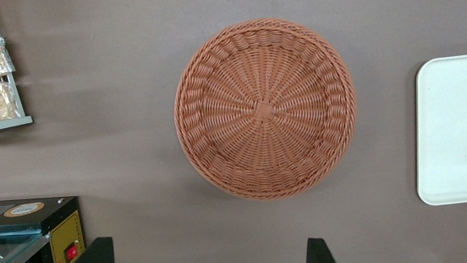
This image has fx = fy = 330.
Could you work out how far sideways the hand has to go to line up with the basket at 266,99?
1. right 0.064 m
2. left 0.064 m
1.

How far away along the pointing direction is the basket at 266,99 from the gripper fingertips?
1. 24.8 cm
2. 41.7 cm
2.

